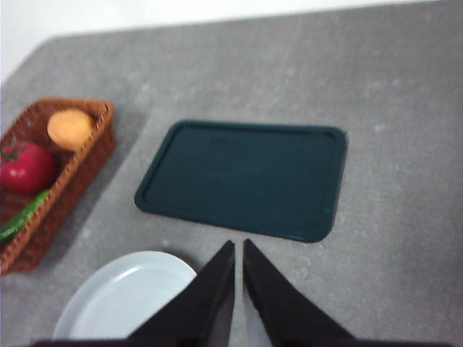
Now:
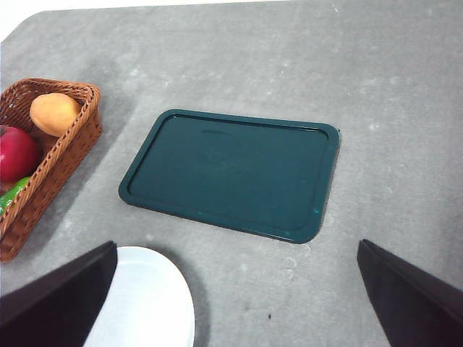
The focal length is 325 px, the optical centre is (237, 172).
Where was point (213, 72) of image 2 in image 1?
[220, 84]
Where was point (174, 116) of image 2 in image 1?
[185, 126]
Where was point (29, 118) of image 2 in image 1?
[47, 135]
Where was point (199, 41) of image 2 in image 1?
[206, 56]
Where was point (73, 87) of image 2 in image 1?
[88, 104]
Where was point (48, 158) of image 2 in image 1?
[66, 171]
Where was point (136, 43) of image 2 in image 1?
[146, 60]
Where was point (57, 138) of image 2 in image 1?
[74, 152]
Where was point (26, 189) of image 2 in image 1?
[46, 200]
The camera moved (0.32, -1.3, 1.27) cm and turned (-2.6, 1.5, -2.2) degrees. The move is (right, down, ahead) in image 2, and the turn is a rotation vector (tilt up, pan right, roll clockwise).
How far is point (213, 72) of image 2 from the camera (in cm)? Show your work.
In image 1: (220, 84)
Lens distortion: small
With the camera's turn undone = (220, 84) rotated by (2.6, -1.5, 2.2) degrees = (215, 67)
Shift in y = 67 - 72 = -5 px, too small to triangulate
Depth ≈ 54.0 cm
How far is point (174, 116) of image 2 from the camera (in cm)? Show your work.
In image 1: (185, 126)
Lens distortion: small
With the camera's turn undone = (185, 126) rotated by (2.6, -1.5, 2.2) degrees = (178, 108)
Shift in y = 108 - 116 = -8 px, too small to triangulate
Depth ≈ 49.6 cm
